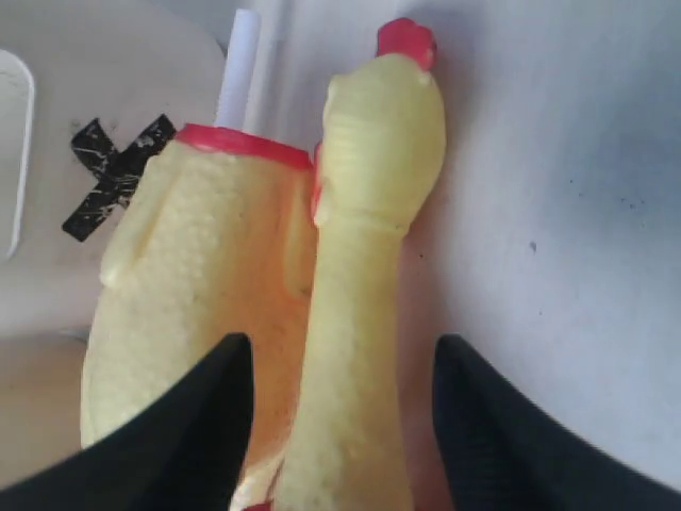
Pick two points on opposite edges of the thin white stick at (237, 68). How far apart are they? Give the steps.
Actual size: about 1.2 cm
Edges: (224, 66), (252, 71)
Apparent size = sqrt((252 - 224)^2 + (71 - 66)^2) = 28 px
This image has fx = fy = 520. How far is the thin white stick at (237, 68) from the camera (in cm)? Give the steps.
Depth = focal length * actual size / apparent size = 520 * 1.2 / 28 = 22.3 cm
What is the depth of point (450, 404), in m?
0.103
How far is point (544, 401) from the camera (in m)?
0.151
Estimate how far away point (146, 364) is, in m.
0.155
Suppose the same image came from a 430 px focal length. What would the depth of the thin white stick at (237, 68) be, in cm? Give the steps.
Depth = focal length * actual size / apparent size = 430 * 1.2 / 28 = 18.4 cm
